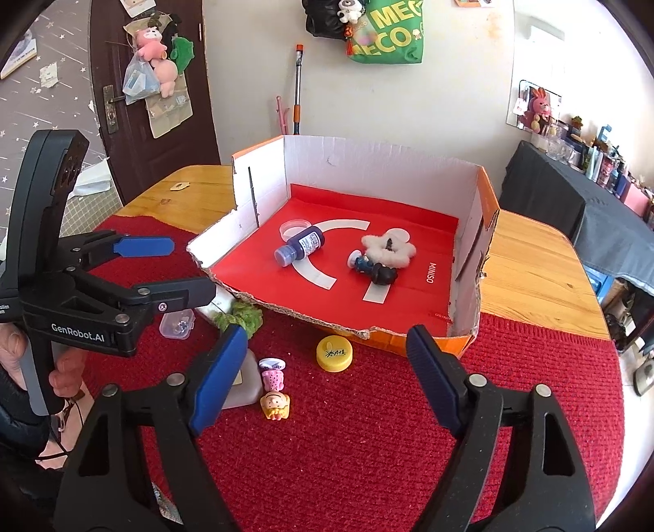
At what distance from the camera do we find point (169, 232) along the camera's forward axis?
1.144 feet

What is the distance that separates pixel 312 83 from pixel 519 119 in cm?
107.1

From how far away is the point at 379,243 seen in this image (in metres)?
0.283

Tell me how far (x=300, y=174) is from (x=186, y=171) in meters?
0.422

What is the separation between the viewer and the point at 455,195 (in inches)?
11.01

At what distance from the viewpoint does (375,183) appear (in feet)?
1.073

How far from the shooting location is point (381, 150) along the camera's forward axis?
298mm

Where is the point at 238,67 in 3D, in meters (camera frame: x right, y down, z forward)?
(-0.523, -1.172, 1.125)

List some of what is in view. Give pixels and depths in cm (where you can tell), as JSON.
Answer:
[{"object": "blue bottle", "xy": [301, 246], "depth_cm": 27.1}, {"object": "dark figurine", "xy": [374, 270], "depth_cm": 24.4}, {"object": "clear small case", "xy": [177, 323]}, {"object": "open cardboard box", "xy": [368, 160], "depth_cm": 31.3}, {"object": "wooden table", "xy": [531, 270], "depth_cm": 26.9}, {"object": "yellow cap", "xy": [334, 353], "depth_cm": 19.0}]

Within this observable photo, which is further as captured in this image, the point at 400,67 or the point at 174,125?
the point at 174,125

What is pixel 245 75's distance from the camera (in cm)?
115.4

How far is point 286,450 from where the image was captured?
0.141 meters

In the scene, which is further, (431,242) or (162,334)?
(431,242)

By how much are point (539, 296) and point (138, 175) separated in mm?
1642

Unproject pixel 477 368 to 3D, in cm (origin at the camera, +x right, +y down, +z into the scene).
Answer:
(13.4, 9.4, 17.7)

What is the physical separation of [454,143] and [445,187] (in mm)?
1021

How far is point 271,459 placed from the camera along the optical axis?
0.442ft

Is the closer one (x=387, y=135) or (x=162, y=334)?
(x=162, y=334)
